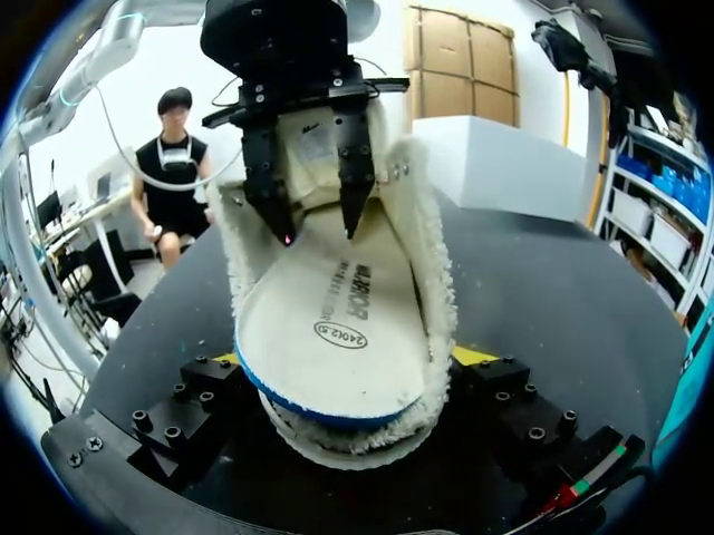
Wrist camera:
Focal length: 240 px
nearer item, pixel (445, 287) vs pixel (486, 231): pixel (445, 287)
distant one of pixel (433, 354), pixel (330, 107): pixel (330, 107)
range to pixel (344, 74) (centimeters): 10.9
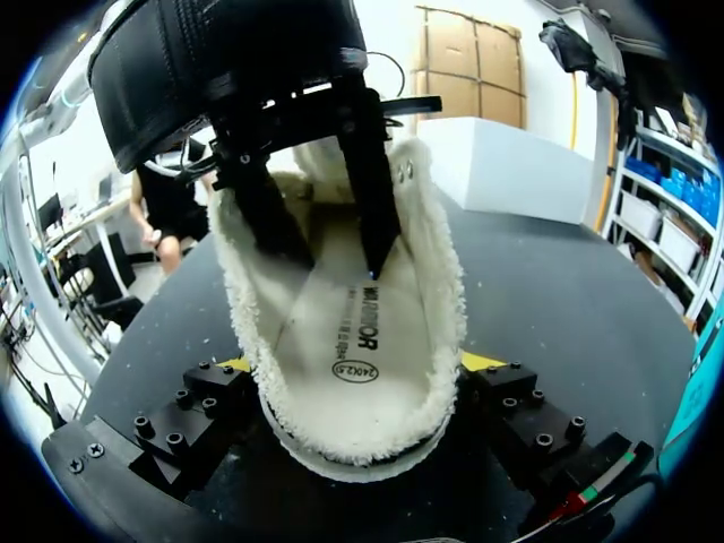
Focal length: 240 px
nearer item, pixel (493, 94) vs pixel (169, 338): pixel (169, 338)
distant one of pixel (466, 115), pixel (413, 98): pixel (466, 115)
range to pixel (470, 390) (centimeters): 7.4
